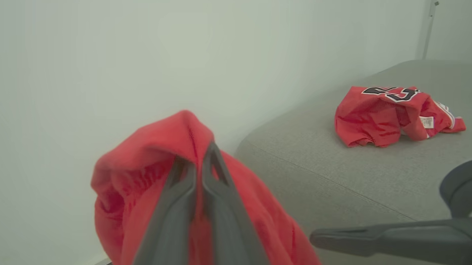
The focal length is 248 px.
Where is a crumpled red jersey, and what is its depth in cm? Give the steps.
Pixel: (389, 117)
Endpoints: (400, 87), (400, 136)
Apparent size = 136 - 87 = 49 px
Actual size ≈ 9.2 cm
Depth = focal length * actual size / apparent size = 248 * 9.2 / 49 = 46.6 cm
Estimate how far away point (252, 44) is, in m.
0.721
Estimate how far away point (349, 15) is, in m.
0.934
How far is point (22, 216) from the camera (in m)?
0.517
